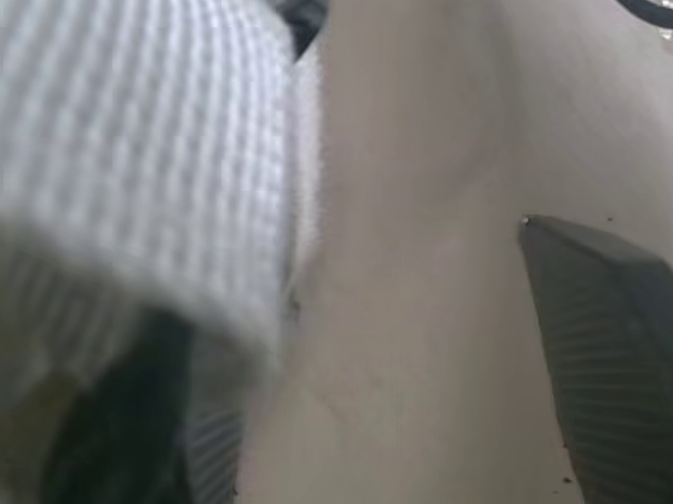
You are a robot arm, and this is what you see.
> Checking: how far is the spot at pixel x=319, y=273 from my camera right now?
Seen from the camera, the spot at pixel x=319, y=273 lies at a depth of 12.7 centimetres.
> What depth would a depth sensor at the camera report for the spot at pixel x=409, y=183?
Measured from the camera, the spot at pixel x=409, y=183 is 15.2 centimetres away.
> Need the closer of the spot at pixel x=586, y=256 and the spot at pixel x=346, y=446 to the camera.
Of the spot at pixel x=586, y=256 and the spot at pixel x=346, y=446, the one in front from the camera's view is the spot at pixel x=586, y=256.
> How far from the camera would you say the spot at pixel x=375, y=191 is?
Seen from the camera, the spot at pixel x=375, y=191 lies at a depth of 14.5 centimetres.
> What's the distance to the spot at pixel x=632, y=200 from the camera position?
The spot at pixel x=632, y=200 is at a depth of 19.9 centimetres.
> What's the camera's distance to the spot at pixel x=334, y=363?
The spot at pixel x=334, y=363 is at a depth of 12.0 centimetres.
